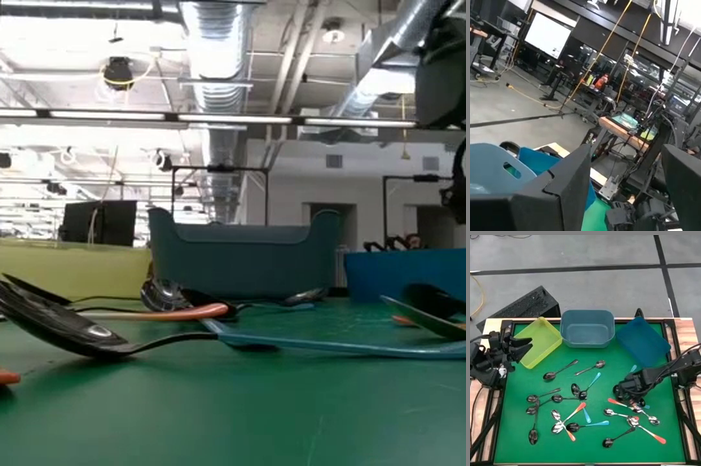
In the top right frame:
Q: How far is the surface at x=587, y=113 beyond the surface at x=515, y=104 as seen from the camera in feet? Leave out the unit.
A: 3.2
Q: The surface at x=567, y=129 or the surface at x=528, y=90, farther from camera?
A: surface at x=528, y=90
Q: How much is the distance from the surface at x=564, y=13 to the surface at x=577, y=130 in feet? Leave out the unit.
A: 9.9
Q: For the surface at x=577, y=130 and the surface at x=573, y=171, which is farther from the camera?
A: surface at x=577, y=130
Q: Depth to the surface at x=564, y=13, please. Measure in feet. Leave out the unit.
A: 16.7
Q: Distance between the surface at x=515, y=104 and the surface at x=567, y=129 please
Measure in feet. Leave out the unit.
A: 3.1
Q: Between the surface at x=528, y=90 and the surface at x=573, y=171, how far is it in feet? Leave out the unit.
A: 15.4
